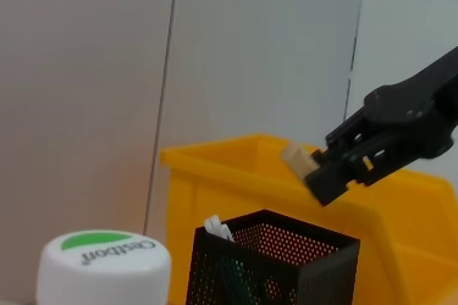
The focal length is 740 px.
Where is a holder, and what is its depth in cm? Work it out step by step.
Pixel: (272, 273)
Endpoints: (189, 272), (356, 272)
Span in pixels = 356 - 189 = 167 px
True span: about 9.7 cm
Distance from the camera = focal length * true span / span in pixels = 740 * 9.7 / 167 = 43.0 cm
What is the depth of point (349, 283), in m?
0.440
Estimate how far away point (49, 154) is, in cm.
53.5
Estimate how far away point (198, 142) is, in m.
0.694
